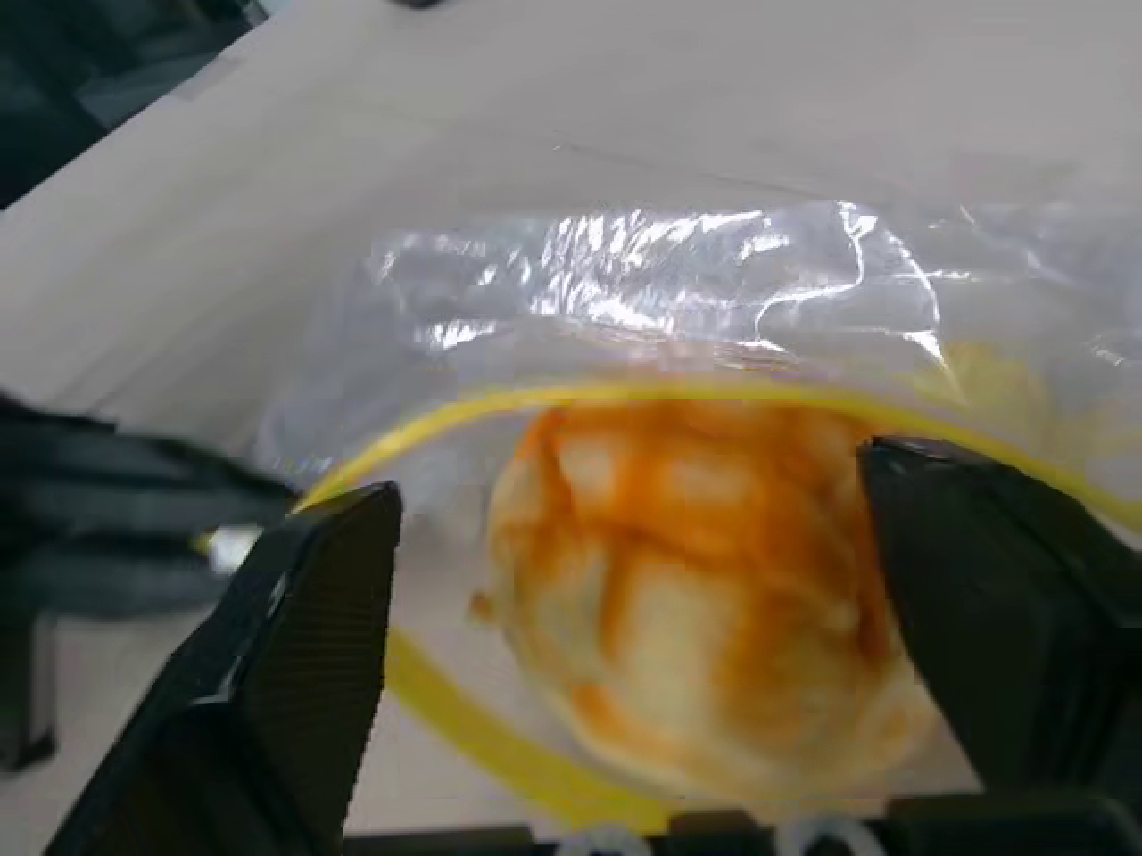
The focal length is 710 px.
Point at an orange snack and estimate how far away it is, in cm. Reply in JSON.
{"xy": [687, 598], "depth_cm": 9.2}
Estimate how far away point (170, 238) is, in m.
0.374
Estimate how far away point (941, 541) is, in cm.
7.6
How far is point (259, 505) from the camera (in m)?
0.112
